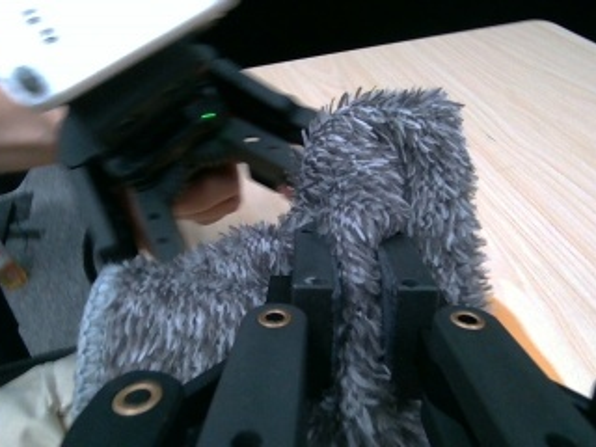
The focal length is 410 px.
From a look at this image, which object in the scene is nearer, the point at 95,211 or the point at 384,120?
the point at 384,120

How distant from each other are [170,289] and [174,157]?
3.26 inches

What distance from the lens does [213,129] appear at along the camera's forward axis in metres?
0.16

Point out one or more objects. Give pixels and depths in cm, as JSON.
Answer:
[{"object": "grey cloth", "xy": [397, 168], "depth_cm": 9.2}]

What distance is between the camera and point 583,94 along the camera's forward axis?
1.405 feet

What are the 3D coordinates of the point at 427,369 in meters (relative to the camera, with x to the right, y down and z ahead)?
(0.023, 0.026, 0.071)

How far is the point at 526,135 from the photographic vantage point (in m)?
0.38

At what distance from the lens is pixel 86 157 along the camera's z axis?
0.15m

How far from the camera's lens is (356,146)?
94 millimetres

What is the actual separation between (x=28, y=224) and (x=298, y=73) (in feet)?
3.89

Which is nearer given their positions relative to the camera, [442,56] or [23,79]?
[23,79]

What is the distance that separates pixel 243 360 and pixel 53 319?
3.890ft

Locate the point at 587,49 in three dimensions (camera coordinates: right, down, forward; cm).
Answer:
(36.6, -22.0, 50.0)

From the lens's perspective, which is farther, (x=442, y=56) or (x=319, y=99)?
(x=442, y=56)

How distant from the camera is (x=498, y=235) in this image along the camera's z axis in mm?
294

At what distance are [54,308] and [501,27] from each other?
1.17m

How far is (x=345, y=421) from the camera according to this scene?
0.257ft

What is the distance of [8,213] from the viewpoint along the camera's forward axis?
4.290 feet
